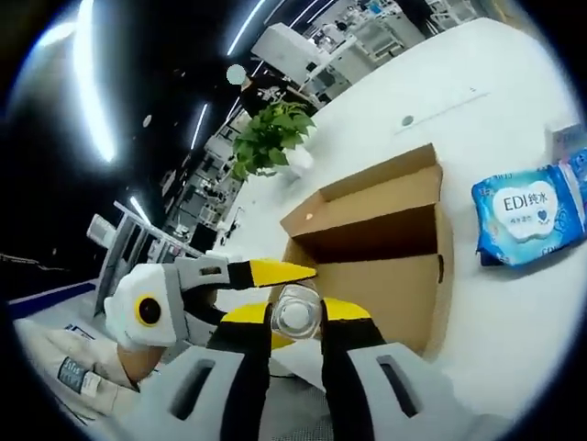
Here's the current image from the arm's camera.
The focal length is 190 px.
farther target (the potted green plant at (275, 129), the brown cardboard shoe box at (376, 239)) - the potted green plant
depth of point (238, 281) - 14 centimetres
the bottle at (298, 312) depth value - 10 centimetres
closest to lens, point (369, 155) or point (235, 318) - point (235, 318)
